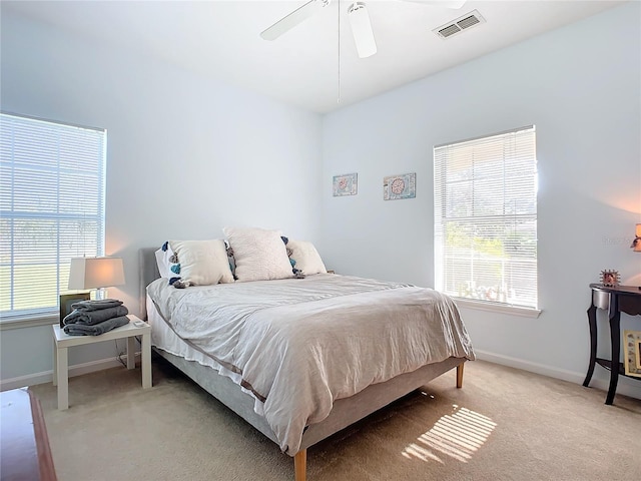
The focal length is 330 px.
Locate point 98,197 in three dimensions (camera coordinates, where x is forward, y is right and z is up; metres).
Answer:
(2.86, -1.90, 0.37)

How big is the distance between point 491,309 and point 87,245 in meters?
3.59

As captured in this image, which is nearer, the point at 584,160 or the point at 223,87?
the point at 584,160

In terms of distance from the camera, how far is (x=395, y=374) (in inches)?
71.6

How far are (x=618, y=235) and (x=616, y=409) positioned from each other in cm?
119

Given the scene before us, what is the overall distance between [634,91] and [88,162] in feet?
13.9

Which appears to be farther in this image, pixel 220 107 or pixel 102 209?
pixel 220 107

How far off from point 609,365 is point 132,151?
4.13 metres

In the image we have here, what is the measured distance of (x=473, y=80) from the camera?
10.4 ft

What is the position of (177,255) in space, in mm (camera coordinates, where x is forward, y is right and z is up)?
(2854, -1221, -124)

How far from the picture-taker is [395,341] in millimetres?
1857

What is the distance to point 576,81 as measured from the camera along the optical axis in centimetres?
262

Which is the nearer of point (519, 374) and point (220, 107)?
point (519, 374)

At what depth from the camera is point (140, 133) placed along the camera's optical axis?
306cm

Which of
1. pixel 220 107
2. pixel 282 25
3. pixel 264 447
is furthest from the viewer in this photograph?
pixel 220 107

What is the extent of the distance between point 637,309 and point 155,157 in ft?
12.8

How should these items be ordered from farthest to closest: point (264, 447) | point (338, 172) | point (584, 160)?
1. point (338, 172)
2. point (584, 160)
3. point (264, 447)

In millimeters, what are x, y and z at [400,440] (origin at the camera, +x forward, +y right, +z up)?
(1818, 434, -1090)

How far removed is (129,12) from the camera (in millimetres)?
2465

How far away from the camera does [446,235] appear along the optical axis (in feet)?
11.2

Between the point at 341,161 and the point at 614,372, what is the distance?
3.36 meters

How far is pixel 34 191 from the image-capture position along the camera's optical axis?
2.57 m

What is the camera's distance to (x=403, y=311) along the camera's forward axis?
1.99m
